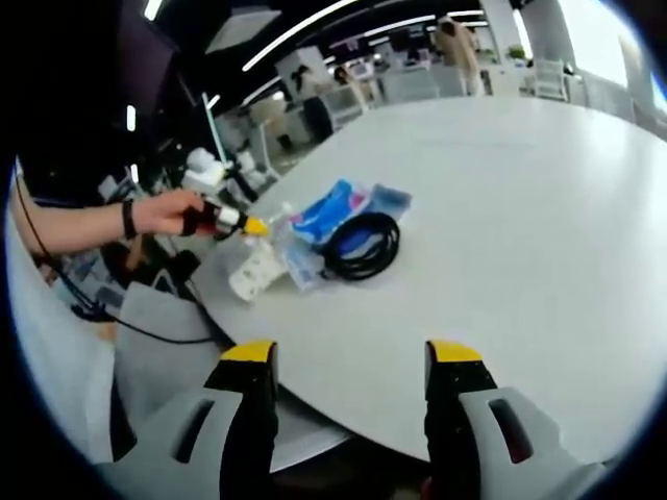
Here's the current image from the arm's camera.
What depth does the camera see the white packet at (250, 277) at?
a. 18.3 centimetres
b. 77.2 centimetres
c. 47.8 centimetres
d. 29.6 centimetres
d
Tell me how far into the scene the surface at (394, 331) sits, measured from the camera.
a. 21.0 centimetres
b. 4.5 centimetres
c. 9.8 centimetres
a
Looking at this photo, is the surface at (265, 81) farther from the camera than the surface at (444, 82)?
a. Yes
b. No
a
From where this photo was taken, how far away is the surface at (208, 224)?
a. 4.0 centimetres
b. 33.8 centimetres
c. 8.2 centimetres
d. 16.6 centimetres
b
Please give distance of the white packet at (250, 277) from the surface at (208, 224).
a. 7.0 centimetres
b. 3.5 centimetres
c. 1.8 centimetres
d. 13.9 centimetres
d
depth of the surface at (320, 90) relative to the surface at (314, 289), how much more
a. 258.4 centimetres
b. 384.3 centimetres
a
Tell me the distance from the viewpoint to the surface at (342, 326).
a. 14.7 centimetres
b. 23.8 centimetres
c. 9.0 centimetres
b
